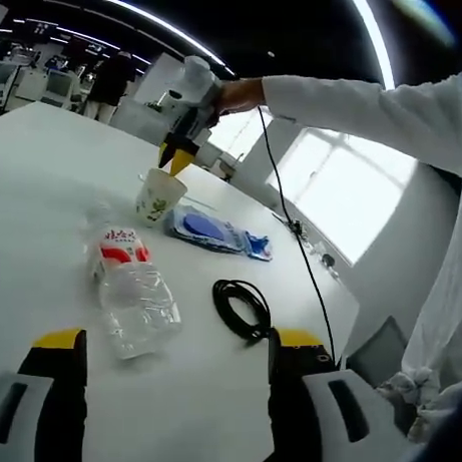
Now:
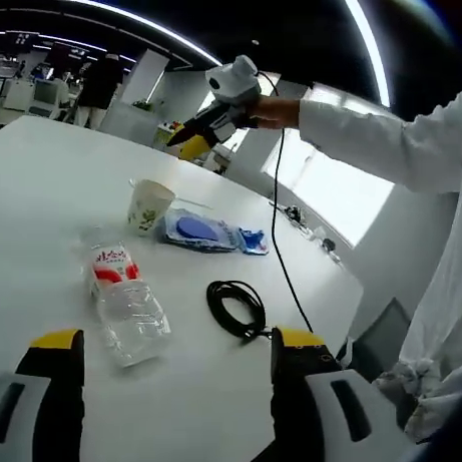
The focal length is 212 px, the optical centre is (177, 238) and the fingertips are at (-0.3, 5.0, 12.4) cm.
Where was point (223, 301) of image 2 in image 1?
[229, 300]
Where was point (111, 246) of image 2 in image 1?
[121, 226]
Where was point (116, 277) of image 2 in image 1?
[125, 257]
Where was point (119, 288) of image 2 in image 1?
[127, 270]
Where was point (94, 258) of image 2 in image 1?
[102, 236]
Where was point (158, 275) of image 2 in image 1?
[165, 266]
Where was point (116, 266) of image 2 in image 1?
[126, 246]
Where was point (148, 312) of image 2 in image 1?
[157, 298]
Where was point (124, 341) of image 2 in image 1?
[127, 329]
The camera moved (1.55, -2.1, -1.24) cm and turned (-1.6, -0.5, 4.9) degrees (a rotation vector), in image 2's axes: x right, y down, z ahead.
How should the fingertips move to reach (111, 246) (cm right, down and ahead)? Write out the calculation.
Match in image 1: (121, 226)
Lens distortion: small
With the camera's turn undone = (121, 226) rotated by (1.6, 0.5, -4.9) degrees = (122, 225)
Disparity in y = 225 − 246 = -21 px
Pixels from centre = 225 − 238 = -13 px
Depth = (focal length × move down − pixels from centre × move ahead) / disparity = (212 × (-2.1) − (-13) × (-1.24)) / (-21) = (-445.2 − 16.12) / (-21) = -461.32 / (-21) = 22.0 cm
Right of the camera ≈ -7.1 cm
Down from the camera ≈ 0.8 cm
From the fingertips = (right, down, depth) − fingertips = (-7.1, 0.8, 22.0) − (-0.3, 5.0, 12.4) = (-6.8, -4.2, 9.6) cm
Would closing now pinch that exact spot? no
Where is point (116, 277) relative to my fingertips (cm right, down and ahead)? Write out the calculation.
Match in image 1: (125, 257)
Lens distortion: small
With the camera's turn undone = (125, 257) rotated by (1.6, 0.5, -4.9) degrees = (129, 255)
Disparity in y = 255 − 277 = -22 px
Pixels from centre = 255 − 238 = 17 px
Depth = (focal length × move down − pixels from centre × move ahead) / disparity = (212 × (-2.1) − 17 × (-1.24)) / (-22) = (-445.2 − (-21.08)) / (-22) = -424.12 / (-22) = 19.3 cm
Right of the camera ≈ -5.8 cm
Down from the camera ≈ 3.6 cm
From the fingertips = (right, down, depth) − fingertips = (-5.8, 3.6, 19.3) − (-0.3, 5.0, 12.4) = (-5.5, -1.4, 6.9) cm
Would closing now pinch that exact spot? no
